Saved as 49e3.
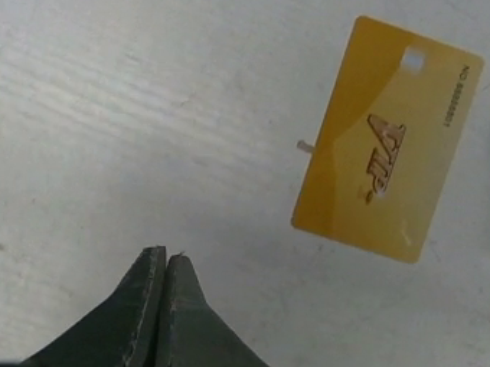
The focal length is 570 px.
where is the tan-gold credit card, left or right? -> right
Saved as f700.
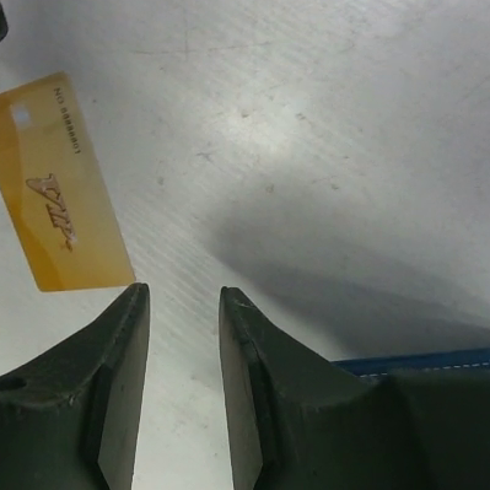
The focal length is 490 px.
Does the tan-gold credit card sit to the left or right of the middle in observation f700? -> left
